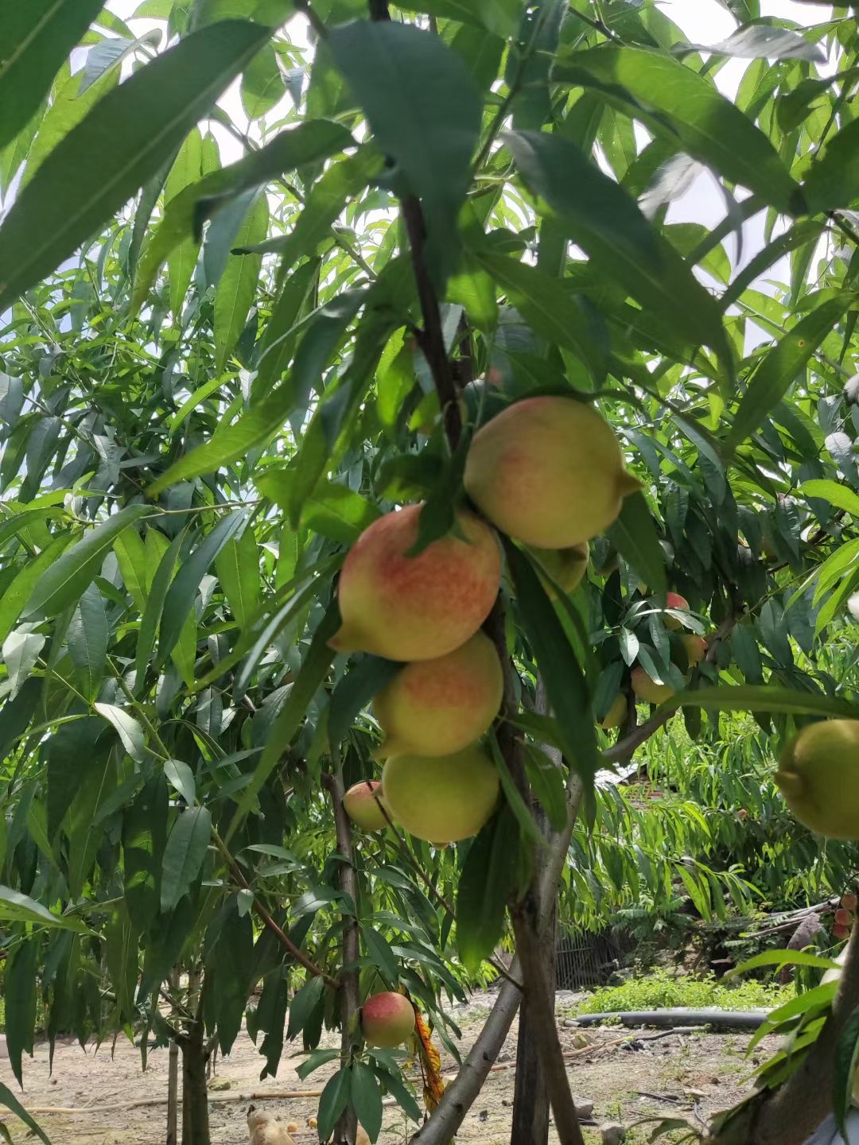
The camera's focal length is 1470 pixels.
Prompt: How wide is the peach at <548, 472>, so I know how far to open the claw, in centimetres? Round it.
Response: 7

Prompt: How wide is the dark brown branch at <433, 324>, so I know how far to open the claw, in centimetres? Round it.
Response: 1

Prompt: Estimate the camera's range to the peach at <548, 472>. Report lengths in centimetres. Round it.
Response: 64

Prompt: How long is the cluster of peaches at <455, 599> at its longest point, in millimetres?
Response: 207

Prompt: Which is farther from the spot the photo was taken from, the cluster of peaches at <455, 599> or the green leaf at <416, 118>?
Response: cluster of peaches

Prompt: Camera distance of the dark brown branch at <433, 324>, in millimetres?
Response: 636

